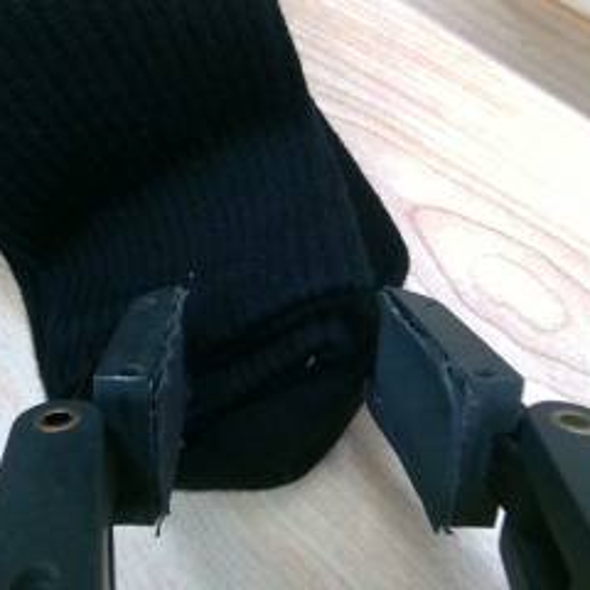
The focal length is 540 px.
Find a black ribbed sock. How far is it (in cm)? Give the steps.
Position in the image: (111, 126)
Edge pixels: (16, 270), (316, 112)
Apparent size = √((316 − 16)² + (270 − 112)²) = 339 px
Real size ≈ 7.1 cm
Distance = focal length × real size ÷ apparent size = 540 × 7.1 ÷ 339 = 11.3 cm
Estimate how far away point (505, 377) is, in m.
0.067
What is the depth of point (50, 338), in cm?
11.3
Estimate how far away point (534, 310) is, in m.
0.125
